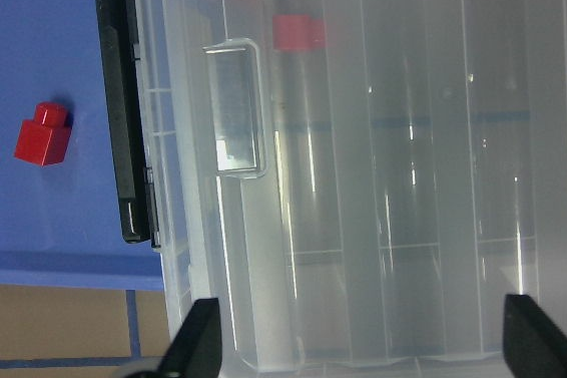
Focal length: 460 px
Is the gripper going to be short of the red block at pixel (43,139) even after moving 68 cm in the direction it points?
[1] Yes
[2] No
2
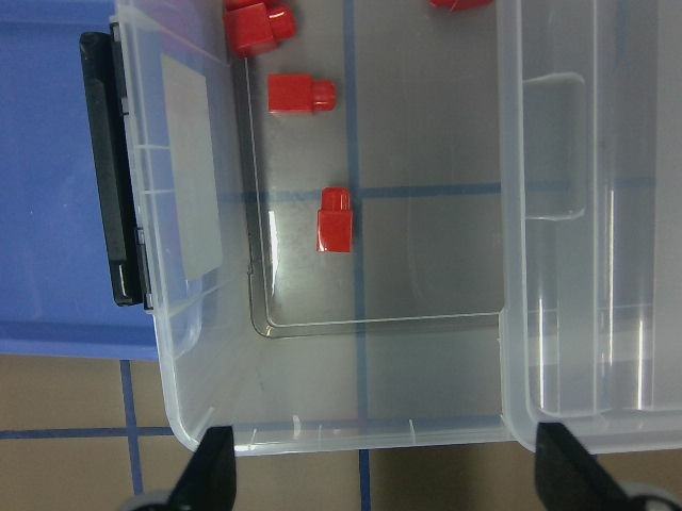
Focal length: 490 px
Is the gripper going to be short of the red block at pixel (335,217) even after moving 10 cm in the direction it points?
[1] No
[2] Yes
2
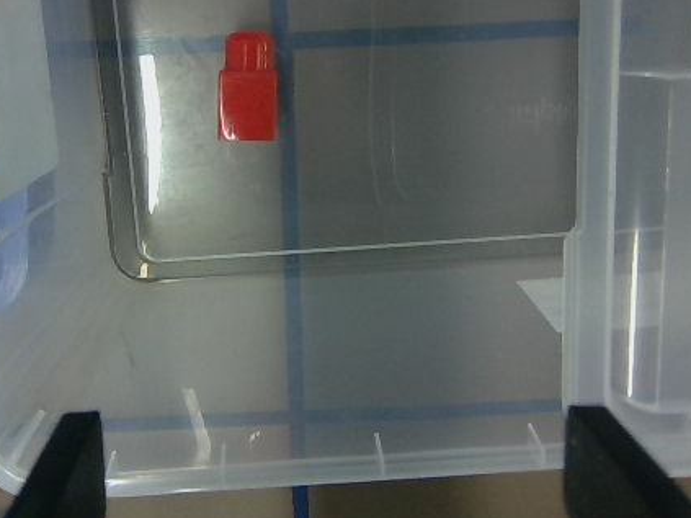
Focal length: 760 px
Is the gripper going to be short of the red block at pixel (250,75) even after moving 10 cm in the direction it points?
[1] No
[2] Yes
2
